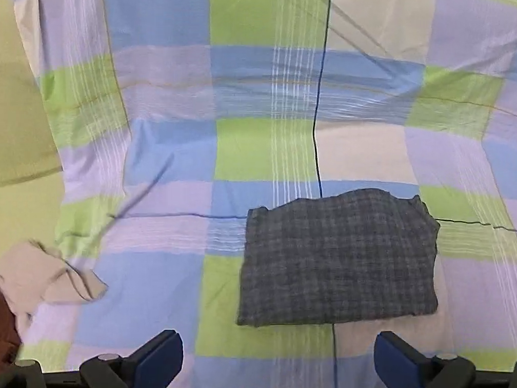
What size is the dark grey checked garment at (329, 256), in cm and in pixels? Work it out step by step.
True size ≈ 26.6 cm
Endpoints: (243, 259), (436, 253)
Size in the image = √((436 - 243)² + (259 - 253)²) = 193 px
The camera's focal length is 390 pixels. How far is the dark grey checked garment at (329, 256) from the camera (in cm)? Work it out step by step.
Depth = focal length × true size / size in the image = 390 × 26.6 / 193 = 53.8 cm
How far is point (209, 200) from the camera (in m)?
0.58
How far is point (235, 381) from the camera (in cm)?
43.1
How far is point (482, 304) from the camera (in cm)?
48.6
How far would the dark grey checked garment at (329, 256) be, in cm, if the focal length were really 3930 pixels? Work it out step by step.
Depth = focal length × true size / size in the image = 3930 × 26.6 / 193 = 541.6 cm
